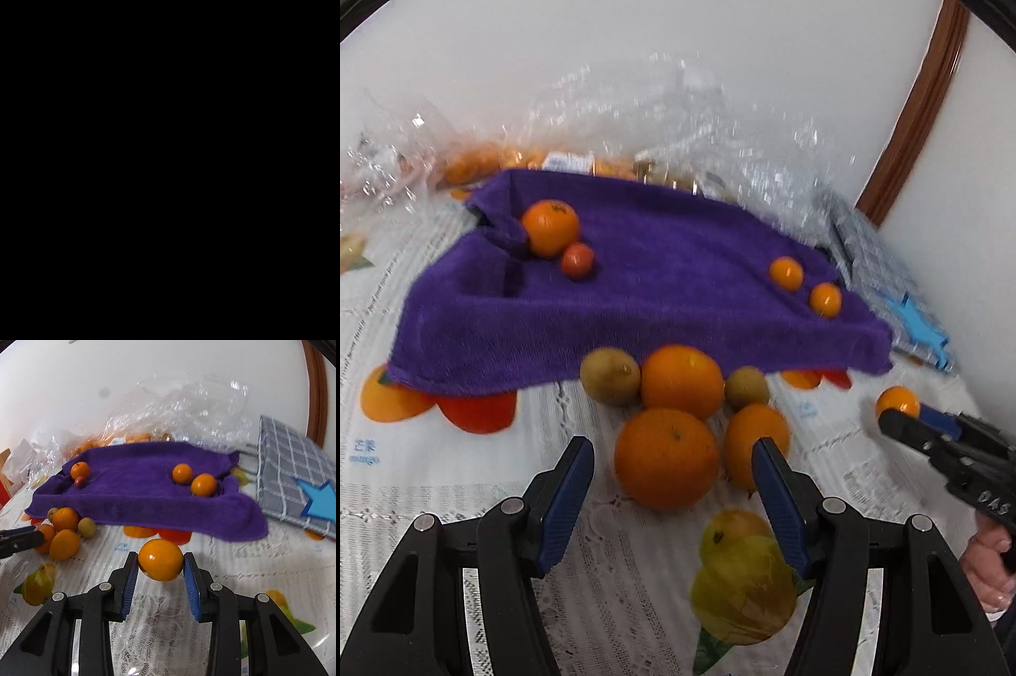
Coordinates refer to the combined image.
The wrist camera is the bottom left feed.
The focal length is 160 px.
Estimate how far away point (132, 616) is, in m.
0.114
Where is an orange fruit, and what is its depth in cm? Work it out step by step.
Pixel: (161, 560)
Endpoints: (140, 549), (181, 570)
Span in pixels = √((181 - 140)² + (570 - 549)²) = 46 px
Real span ≈ 3.3 cm
Distance = focal length × real span / span in pixels = 160 × 3.3 / 46 = 11.5 cm
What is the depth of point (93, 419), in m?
0.465
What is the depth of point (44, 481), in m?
0.349
